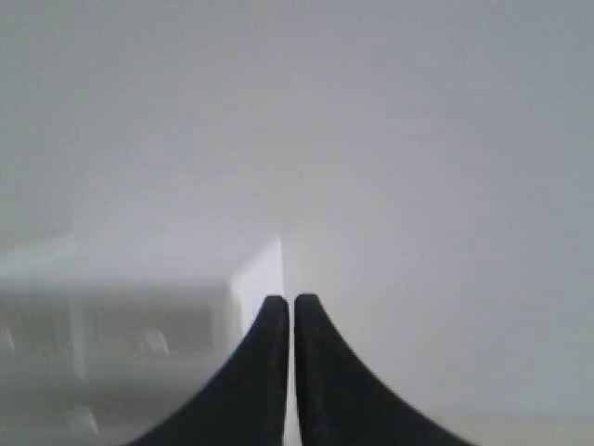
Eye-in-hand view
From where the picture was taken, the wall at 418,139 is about 64.8 cm away.
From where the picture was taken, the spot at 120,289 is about 50.6 cm away.
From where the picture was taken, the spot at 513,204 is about 63.6 cm away.
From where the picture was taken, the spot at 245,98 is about 67.7 cm away.
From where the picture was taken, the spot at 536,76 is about 61.3 cm away.
